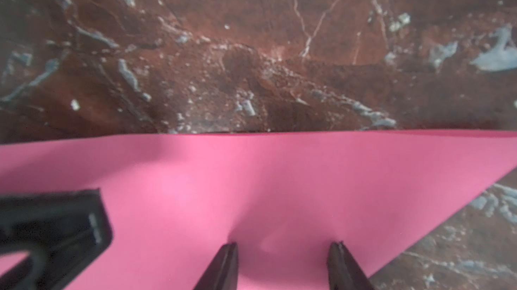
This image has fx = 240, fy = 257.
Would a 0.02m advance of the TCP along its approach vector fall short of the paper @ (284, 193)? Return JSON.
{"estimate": false}
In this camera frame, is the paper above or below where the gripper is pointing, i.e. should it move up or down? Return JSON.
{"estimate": "up"}
